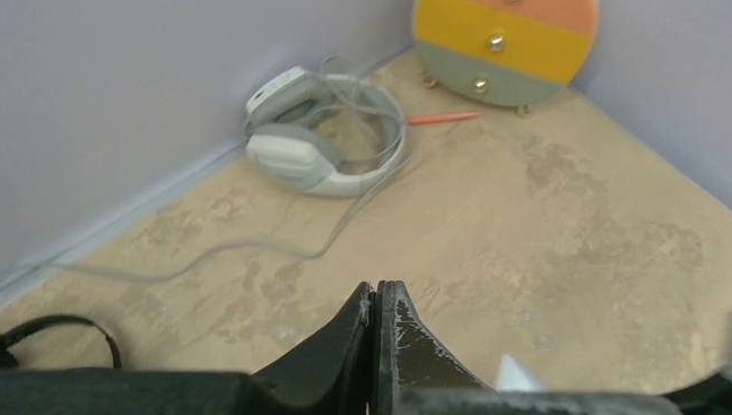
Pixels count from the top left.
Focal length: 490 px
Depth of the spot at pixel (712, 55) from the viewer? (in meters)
0.595 meters
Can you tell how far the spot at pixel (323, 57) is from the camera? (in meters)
0.698 meters
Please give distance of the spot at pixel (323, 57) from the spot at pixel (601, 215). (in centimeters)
45.0 centimeters
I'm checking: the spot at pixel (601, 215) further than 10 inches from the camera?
yes
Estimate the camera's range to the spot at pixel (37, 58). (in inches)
18.2 inches
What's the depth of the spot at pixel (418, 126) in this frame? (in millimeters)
722 millimeters
